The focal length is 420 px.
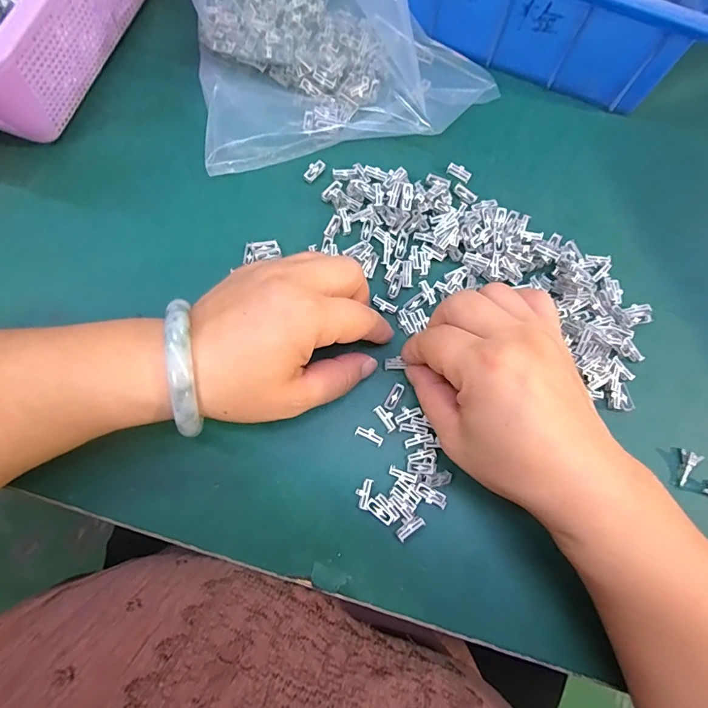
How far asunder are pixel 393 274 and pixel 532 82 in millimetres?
188

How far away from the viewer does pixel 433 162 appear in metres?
0.292

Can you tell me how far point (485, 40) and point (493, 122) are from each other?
55 mm

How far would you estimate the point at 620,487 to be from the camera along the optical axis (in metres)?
0.171

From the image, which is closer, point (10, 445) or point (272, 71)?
point (10, 445)

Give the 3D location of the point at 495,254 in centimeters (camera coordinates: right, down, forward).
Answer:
(8.8, -6.2, 26.0)

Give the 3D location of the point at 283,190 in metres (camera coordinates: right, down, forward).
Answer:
(-0.048, -0.110, 0.281)

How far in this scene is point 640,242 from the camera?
10.97 inches

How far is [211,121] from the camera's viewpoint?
0.912ft

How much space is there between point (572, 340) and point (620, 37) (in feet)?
0.633

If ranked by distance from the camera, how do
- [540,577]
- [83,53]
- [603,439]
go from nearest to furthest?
1. [603,439]
2. [540,577]
3. [83,53]

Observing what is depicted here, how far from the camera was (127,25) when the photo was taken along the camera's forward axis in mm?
301

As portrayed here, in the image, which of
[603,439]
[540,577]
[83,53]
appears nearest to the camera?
[603,439]

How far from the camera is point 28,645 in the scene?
16.3 cm

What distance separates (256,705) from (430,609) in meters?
0.098

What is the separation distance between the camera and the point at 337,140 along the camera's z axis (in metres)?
0.290

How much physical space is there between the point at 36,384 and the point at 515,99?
0.344 metres

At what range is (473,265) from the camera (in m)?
0.263

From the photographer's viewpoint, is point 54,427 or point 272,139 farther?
point 272,139

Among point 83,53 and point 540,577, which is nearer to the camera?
point 540,577

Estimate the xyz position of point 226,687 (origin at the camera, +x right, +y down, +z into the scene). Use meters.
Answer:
(-0.050, 0.131, 0.165)

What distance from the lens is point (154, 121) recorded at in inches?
11.29

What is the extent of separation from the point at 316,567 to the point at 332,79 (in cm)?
31.2
